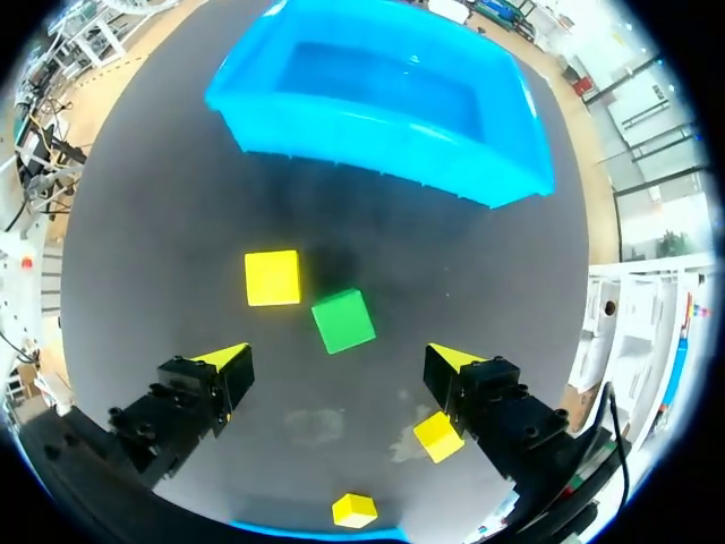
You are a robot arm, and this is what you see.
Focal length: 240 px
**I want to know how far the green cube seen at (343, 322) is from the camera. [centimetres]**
about 13.1 cm

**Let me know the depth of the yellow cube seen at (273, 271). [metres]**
about 0.127 m

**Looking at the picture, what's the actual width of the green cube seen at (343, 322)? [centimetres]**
about 2.8 cm

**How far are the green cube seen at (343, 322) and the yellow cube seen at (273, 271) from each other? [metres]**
about 0.048 m

